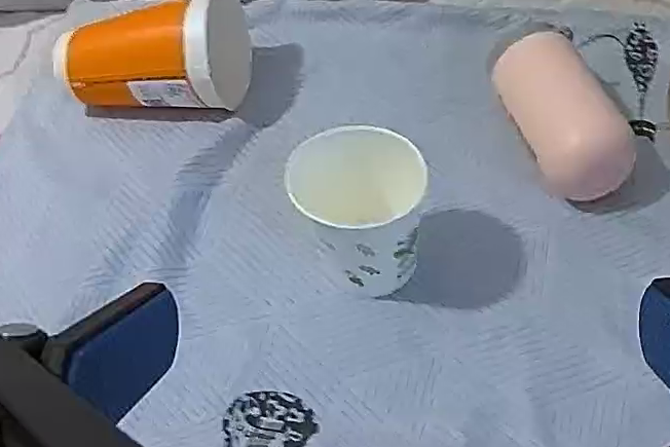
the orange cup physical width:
7.3 cm
